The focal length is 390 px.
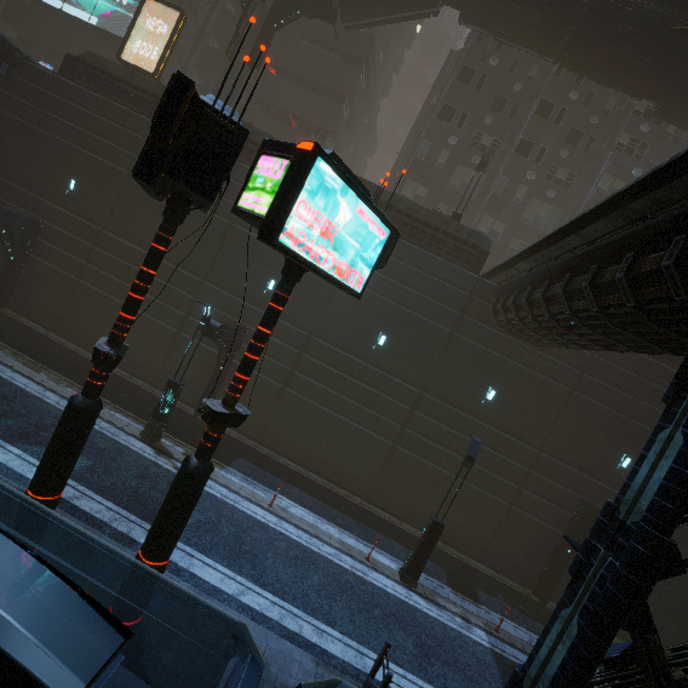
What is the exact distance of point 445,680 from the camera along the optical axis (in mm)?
10371

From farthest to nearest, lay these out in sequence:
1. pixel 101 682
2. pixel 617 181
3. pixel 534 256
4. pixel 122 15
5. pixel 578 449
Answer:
1. pixel 122 15
2. pixel 617 181
3. pixel 578 449
4. pixel 534 256
5. pixel 101 682

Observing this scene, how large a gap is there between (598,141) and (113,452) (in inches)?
1372

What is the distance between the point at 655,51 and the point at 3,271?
34343mm

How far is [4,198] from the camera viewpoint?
66.6 ft

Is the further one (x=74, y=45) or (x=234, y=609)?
(x=74, y=45)

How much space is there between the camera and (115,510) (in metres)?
10.5

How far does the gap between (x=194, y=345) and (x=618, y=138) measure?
30118 mm

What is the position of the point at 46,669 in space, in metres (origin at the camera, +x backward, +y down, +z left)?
(-2.10, 1.74, 1.59)

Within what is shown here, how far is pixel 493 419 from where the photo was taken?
59.6ft

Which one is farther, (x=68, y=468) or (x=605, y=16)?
(x=605, y=16)

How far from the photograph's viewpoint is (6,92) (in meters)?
20.0

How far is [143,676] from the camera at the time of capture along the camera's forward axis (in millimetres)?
7054

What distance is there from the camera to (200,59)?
30.0 meters

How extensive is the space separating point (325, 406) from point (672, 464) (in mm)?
14768

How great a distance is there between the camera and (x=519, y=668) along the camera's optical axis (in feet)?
20.1

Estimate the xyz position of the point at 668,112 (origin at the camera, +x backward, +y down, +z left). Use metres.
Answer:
(-21.96, -13.28, -18.53)

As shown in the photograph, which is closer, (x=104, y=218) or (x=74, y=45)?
(x=104, y=218)

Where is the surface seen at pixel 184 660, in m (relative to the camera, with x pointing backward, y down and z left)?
(-7.66, 6.19, 3.11)

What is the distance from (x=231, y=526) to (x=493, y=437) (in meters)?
12.0

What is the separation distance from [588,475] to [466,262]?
1141cm

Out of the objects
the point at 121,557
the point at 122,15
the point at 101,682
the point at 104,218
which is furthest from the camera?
the point at 122,15

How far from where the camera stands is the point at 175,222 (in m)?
6.89
